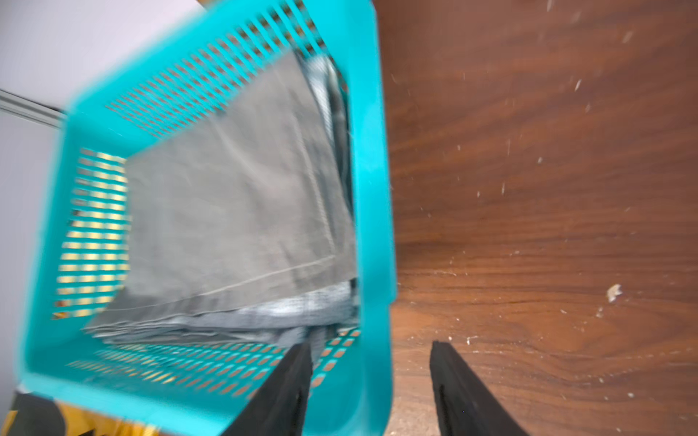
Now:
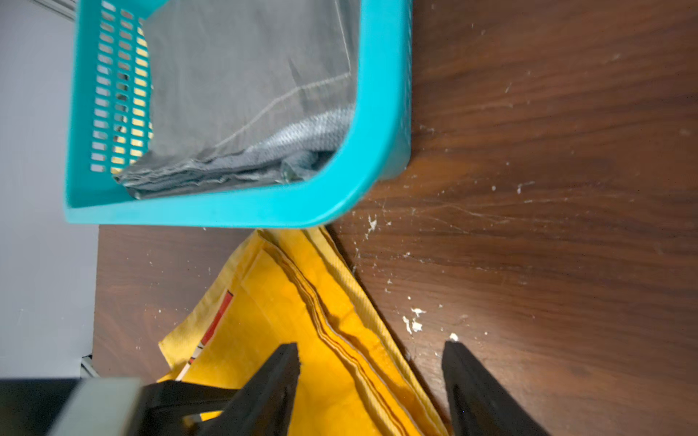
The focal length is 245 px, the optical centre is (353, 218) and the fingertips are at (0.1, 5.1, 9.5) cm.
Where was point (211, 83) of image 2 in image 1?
[196, 230]
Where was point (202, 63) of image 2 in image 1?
[187, 209]
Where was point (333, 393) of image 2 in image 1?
out of view
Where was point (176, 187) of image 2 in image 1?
[158, 336]
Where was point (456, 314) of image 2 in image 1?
out of view
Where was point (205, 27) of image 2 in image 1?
[192, 180]
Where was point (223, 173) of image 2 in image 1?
[214, 330]
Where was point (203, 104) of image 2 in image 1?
[187, 248]
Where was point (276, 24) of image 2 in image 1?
[266, 203]
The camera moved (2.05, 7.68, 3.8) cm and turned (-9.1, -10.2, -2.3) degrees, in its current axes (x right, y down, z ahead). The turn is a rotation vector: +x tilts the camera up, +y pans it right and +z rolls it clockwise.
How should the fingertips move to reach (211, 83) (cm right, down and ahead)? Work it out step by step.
Match in image 1: (196, 230)
Lens distortion: small, but non-square pixels can throw off triangulation
Depth by eye ≈ 19.9 cm
Right of the camera ≈ -11.7 cm
Down from the camera ≈ -10.3 cm
Offset = (right, down, depth) − fingertips = (-11.7, -10.3, 19.9) − (0.1, 5.1, 9.5) = (-11.8, -15.4, 10.4) cm
Would the fingertips close on that exact spot? no
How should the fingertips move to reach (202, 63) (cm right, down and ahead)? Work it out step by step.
Match in image 1: (187, 209)
Lens distortion: small, but non-square pixels can throw off triangulation
Depth by eye ≈ 20.9 cm
Right of the camera ≈ -13.0 cm
Down from the camera ≈ -12.4 cm
Offset = (right, down, depth) − fingertips = (-13.0, -12.4, 20.9) − (0.1, 5.1, 9.5) = (-13.1, -17.5, 11.4) cm
Would the fingertips close on that exact spot? no
